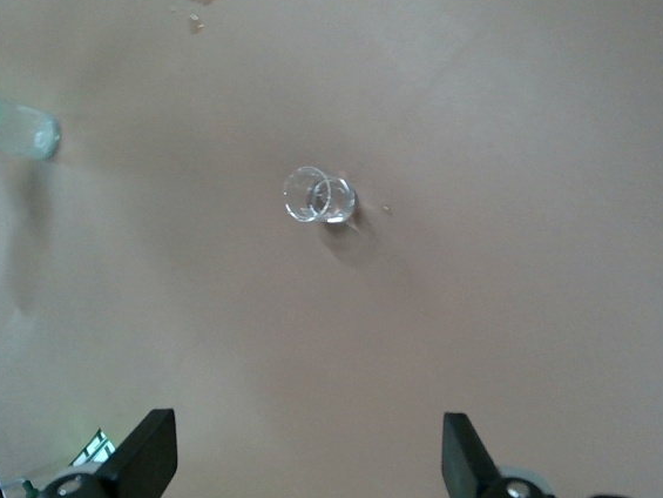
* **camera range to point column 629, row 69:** 0.339 m
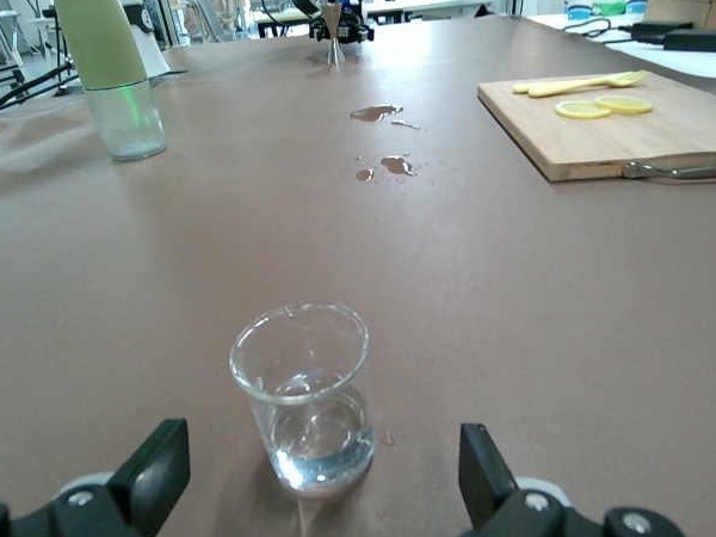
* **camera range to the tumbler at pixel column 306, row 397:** 0.182 m
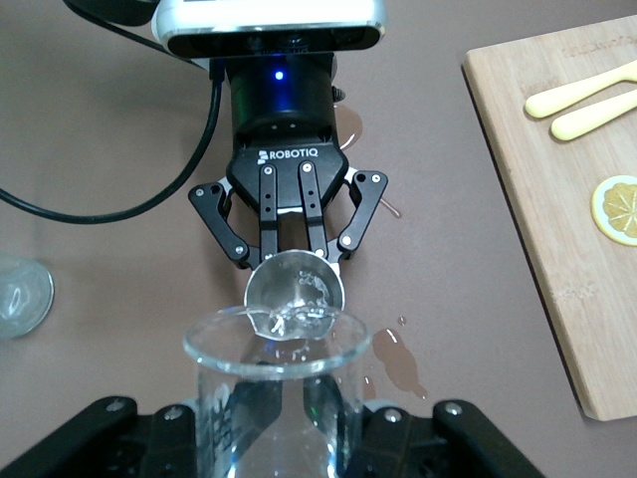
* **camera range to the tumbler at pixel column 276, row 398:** 0.096 m
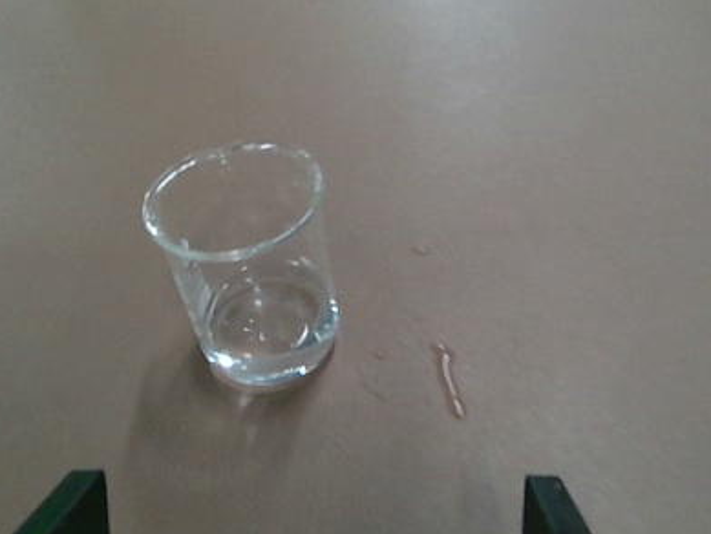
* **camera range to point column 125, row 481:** 0.200 m
